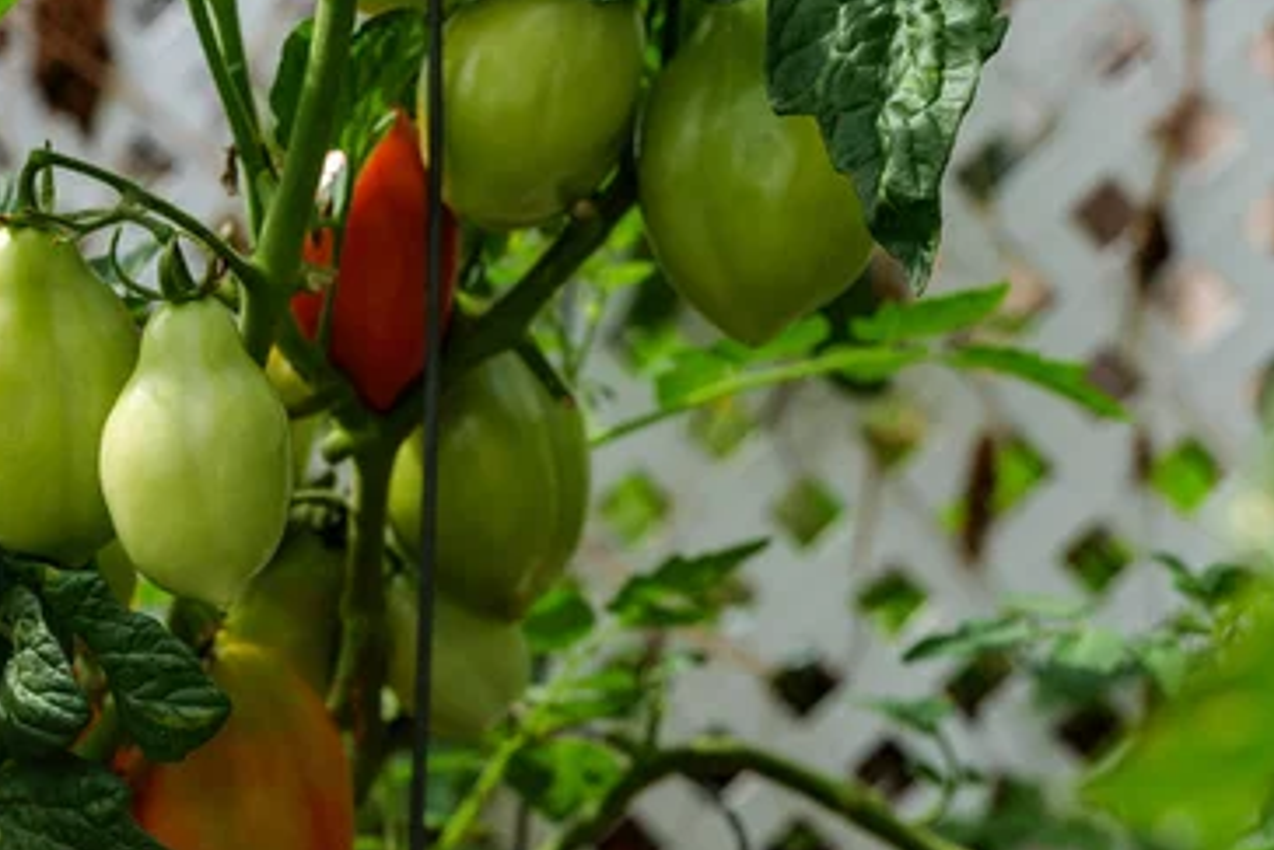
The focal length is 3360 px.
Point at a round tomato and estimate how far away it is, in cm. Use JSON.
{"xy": [743, 187], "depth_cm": 73.6}
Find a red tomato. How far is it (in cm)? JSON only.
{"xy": [260, 799], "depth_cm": 78.7}
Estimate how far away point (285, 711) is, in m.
0.803
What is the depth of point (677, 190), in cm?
74.7
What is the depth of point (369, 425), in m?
0.809
